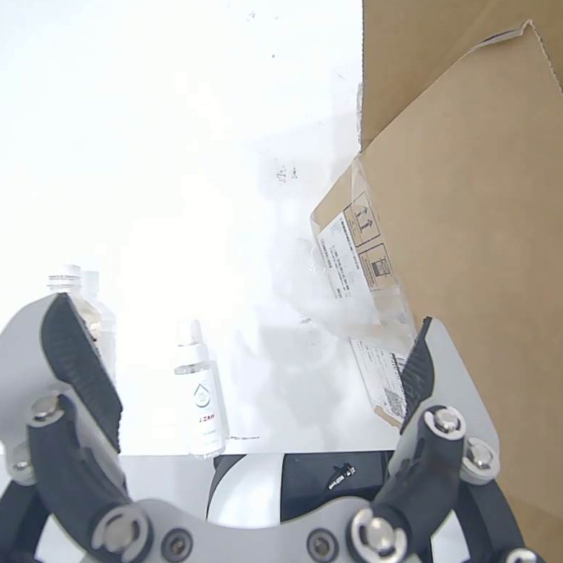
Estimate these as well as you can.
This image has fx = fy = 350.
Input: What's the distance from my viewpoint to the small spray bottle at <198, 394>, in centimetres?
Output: Approx. 33.7 centimetres
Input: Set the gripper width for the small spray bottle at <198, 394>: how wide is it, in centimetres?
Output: Approx. 3.9 centimetres
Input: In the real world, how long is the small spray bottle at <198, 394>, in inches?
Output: Approx. 5.4 inches
